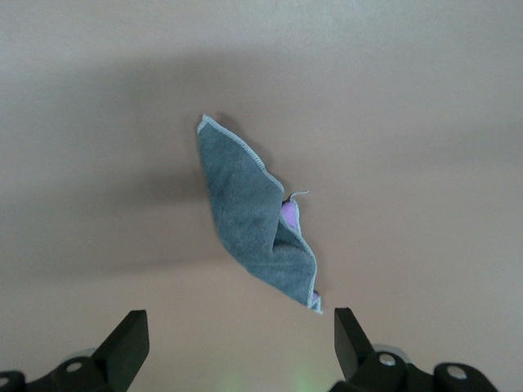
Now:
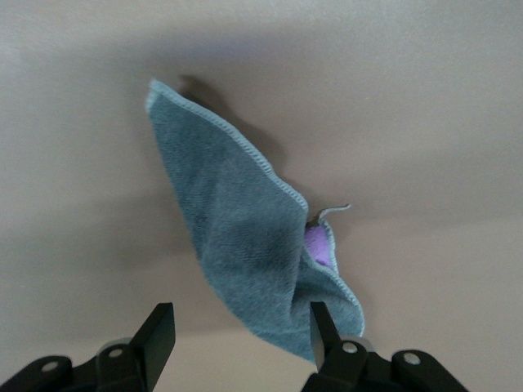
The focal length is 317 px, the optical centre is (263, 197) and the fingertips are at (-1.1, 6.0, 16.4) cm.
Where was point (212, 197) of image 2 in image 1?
[229, 181]
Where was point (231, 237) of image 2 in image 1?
[240, 205]
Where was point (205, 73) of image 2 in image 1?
[230, 111]
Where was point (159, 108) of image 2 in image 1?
[206, 130]
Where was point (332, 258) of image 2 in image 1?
[297, 223]
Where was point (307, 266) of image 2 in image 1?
[282, 227]
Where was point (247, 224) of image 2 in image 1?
[249, 198]
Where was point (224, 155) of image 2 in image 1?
[238, 157]
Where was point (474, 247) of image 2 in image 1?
[385, 219]
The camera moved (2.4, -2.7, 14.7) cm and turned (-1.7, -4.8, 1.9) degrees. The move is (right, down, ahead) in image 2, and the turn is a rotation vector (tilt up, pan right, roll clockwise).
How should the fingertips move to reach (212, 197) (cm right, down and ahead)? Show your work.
Match in image 1: (229, 181)
Lens distortion: small
Without the rotation = (229, 181) rotated by (1.7, 4.8, -1.9) degrees = (255, 172)
Shift in x = 255 − 212 = 43 px
Pixels from centre = 255 − 263 = -8 px
Depth = (focal length × move right − pixels from centre × move ahead) / shift = (317 × 2.4 − (-8) × 14.7) / 43 = (760.8 − (-117.6)) / 43 = 878.4 / 43 = 20.4 cm
Right of the camera = (x − centre x) × depth / focal length = (212 − 263) × 20.4 / 317 = -3.3 cm
Down from the camera = (y − centre y) × depth / focal length = (197 − 197) × 20.4 / 317 = 0.0 cm
From the fingertips = (right, down, depth) − fingertips = (-3.3, 0.0, 20.4) − (-1.1, 6.0, 16.4) = (-2.2, -6.0, 4.0) cm
Between the fingers? no
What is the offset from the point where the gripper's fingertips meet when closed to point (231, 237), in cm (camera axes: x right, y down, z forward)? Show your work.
Match in image 1: (240, 205)
Lens distortion: small
Without the rotation = (240, 205) rotated by (1.7, 4.8, -1.9) degrees = (267, 196)
Shift in y = 196 − 237 = -41 px
Pixels from centre = 196 − 197 = -1 px
Depth = (focal length × move down − pixels from centre × move ahead) / shift = (317 × (-2.7) − (-1) × 14.7) / (-41) = (-855.9 − (-14.7)) / (-41) = -841.2 / (-41) = 20.5 cm
Right of the camera = (x − centre x) × depth / focal length = (231 − 263) × 20.5 / 317 = -2.1 cm
Down from the camera = (y − centre y) × depth / focal length = (237 − 197) × 20.5 / 317 = 2.6 cm
From the fingertips = (right, down, depth) − fingertips = (-2.1, 2.6, 20.5) − (-1.1, 6.0, 16.4) = (-1.0, -3.4, 4.1) cm
Between the fingers? no
